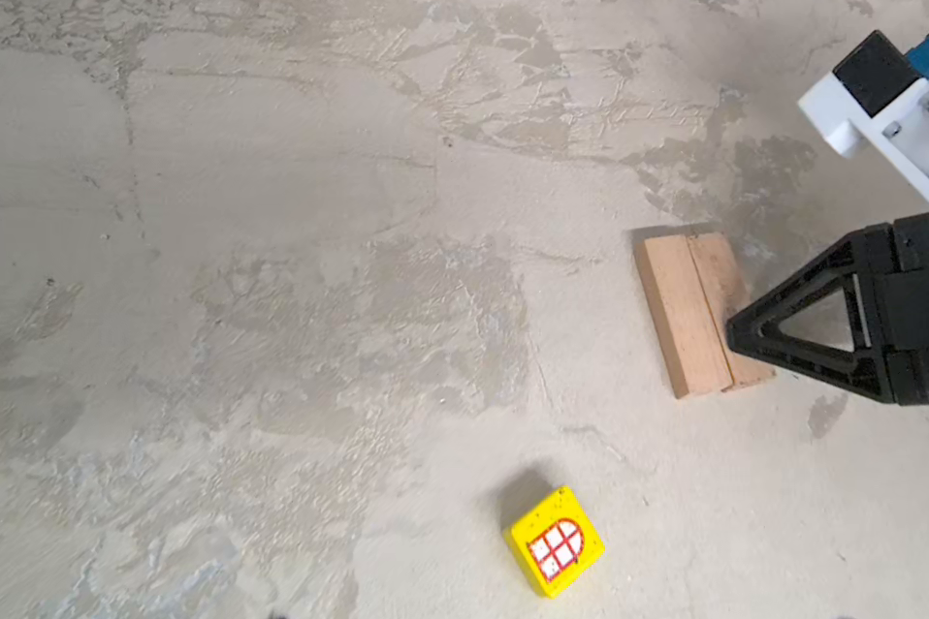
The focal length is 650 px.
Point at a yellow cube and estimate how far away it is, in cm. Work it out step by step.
Position in the image: (556, 542)
Edge pixels: (522, 568), (589, 518)
Size in the image = √((589 − 522)² + (568 − 518)²) = 84 px
Actual size ≈ 3.1 cm
Depth = focal length × actual size / size in the image = 650 × 3.1 / 84 = 24.0 cm
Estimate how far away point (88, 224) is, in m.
0.280
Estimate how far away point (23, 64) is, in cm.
30.2
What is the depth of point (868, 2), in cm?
50.0
